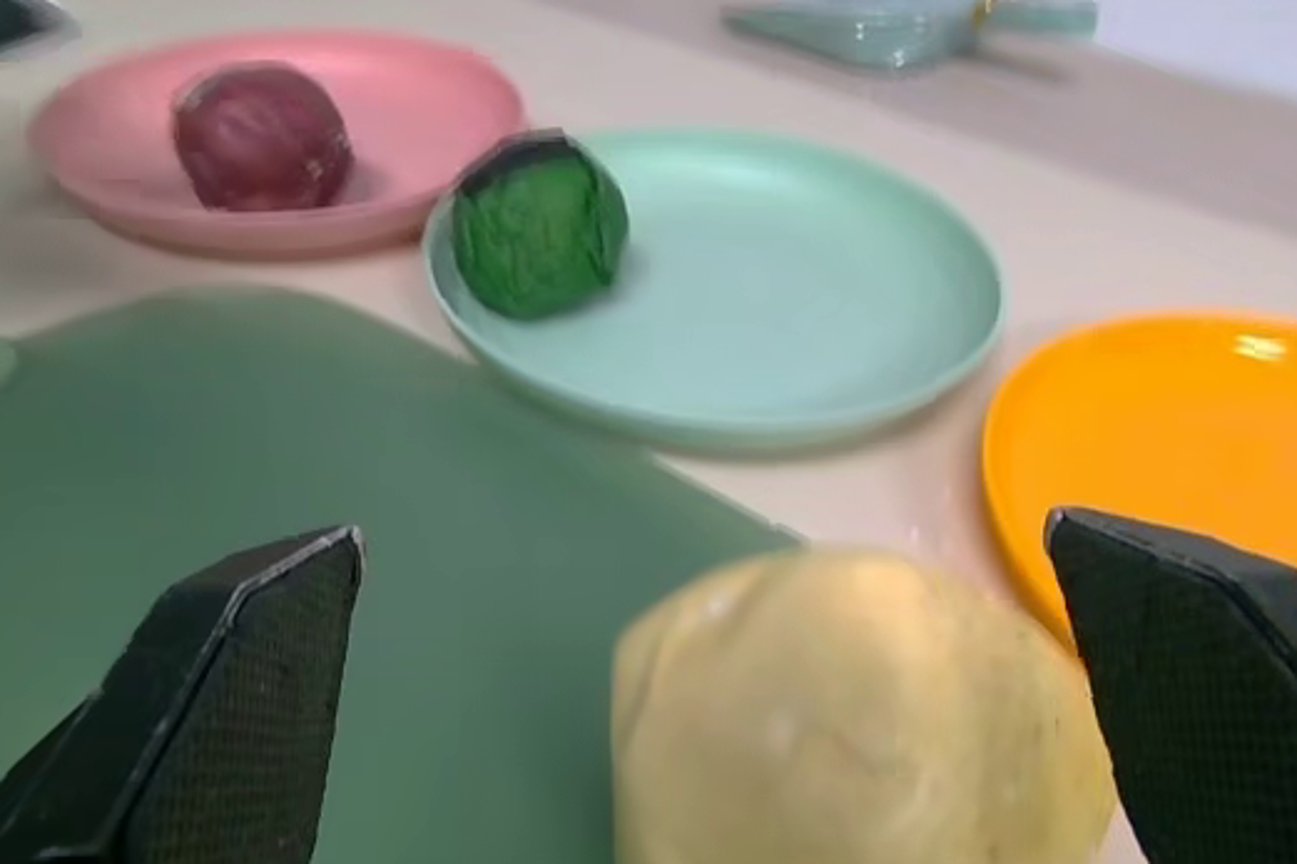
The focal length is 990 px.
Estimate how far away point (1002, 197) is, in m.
0.43
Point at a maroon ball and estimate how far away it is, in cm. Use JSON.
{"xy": [260, 135], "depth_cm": 34.7}
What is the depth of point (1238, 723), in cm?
7.1
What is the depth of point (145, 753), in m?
0.06
